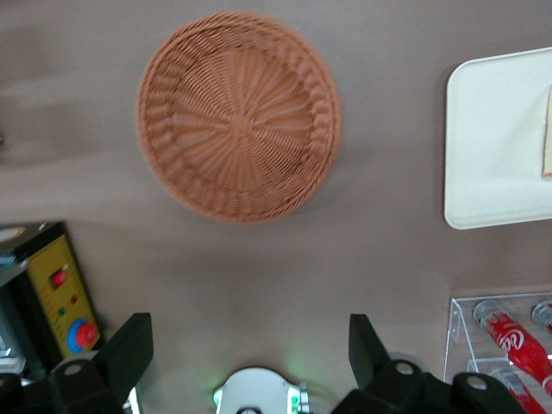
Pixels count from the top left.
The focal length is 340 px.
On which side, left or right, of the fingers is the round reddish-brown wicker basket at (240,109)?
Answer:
left
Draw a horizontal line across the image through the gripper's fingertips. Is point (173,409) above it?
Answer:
no
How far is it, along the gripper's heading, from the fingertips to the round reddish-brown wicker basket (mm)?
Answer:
376
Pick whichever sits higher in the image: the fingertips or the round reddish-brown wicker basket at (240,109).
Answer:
the round reddish-brown wicker basket at (240,109)
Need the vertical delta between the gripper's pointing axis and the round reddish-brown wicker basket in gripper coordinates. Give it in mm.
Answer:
147 up
